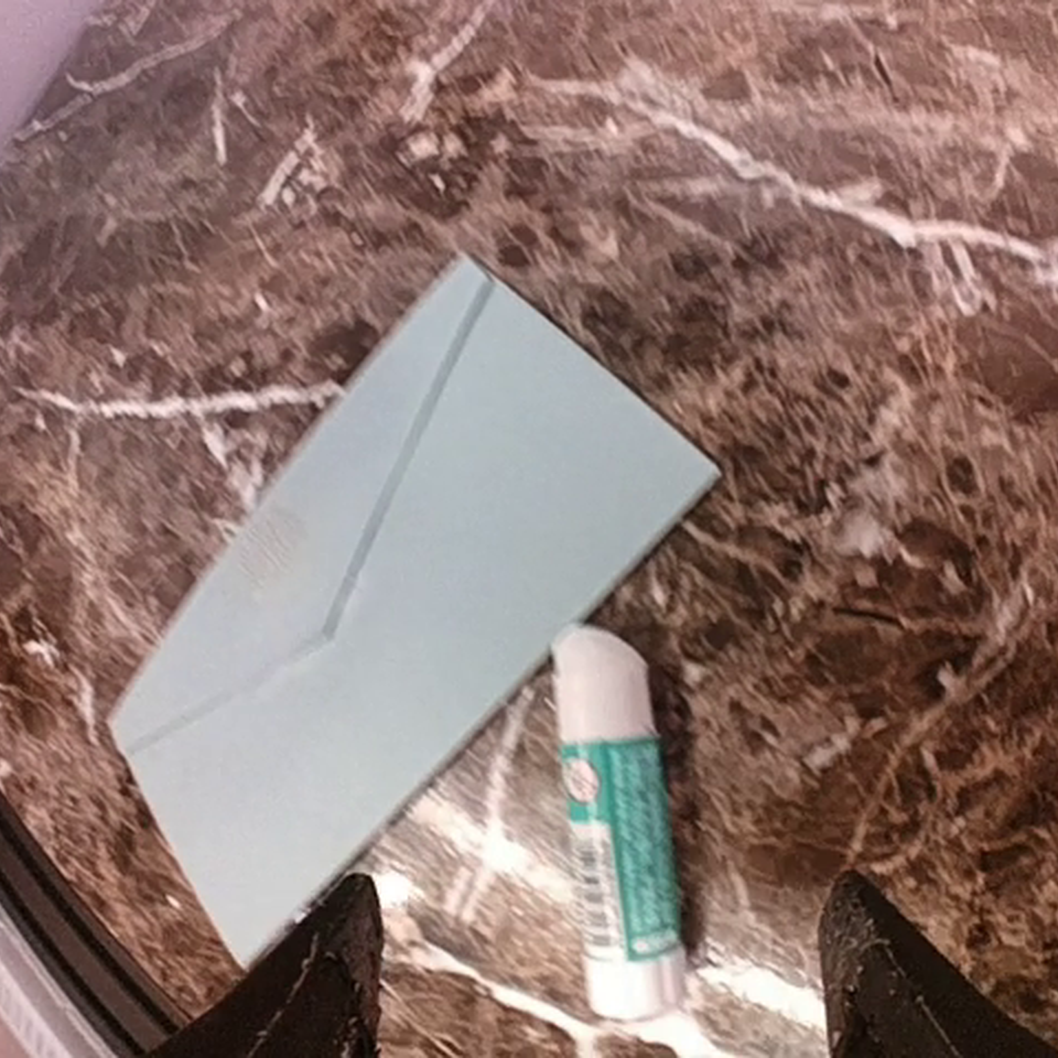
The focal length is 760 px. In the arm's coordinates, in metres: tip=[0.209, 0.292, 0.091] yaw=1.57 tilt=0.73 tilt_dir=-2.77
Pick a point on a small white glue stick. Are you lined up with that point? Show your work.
Small white glue stick: pixel (611, 761)
Spot straight below the gripper: (710, 821)
Offset right in the picture ≈ -0.018 m
Offset up in the picture ≈ 0.017 m
Picture right, in the arm's axes = (cos(yaw), sin(yaw)) = (cos(1.57), sin(1.57)) = (0.001, 1.000)
Picture up, in the arm's axes = (-sin(yaw), cos(yaw)) = (-1.000, 0.001)
Move = offset right · picture right + offset up · picture up = -0.018 · (0.001, 1.000) + 0.017 · (-1.000, 0.001) = (-0.017, -0.018) m
Goal = tip + move = (0.209, 0.292) + (-0.017, -0.018) = (0.192, 0.274) m
Distance to move = √((-0.017)² + (-0.018)²) = 0.025 m
Lined up (within 0.02 m)? 0.025 ≥ 0.02, so no
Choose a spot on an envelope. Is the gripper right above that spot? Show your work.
Envelope: pixel (483, 479)
Spot straight below the gripper: (710, 821)
Offset right in the picture ≈ -0.060 m
Offset up in the picture ≈ 0.090 m
Picture right, in the arm's axes = (cos(yaw), sin(yaw)) = (cos(1.57), sin(1.57)) = (0.001, 1.000)
Picture up, in the arm's axes = (-sin(yaw), cos(yaw)) = (-1.000, 0.001)
Move = offset right · picture right + offset up · picture up = -0.060 · (0.001, 1.000) + 0.090 · (-1.000, 0.001) = (-0.090, -0.060) m
Goal = tip + move = (0.209, 0.292) + (-0.090, -0.060) = (0.119, 0.232) m
Distance to move = √((-0.090)² + (-0.060)²) = 0.108 m
Lined up (within 0.02 m)? 0.108 ≥ 0.02, so no
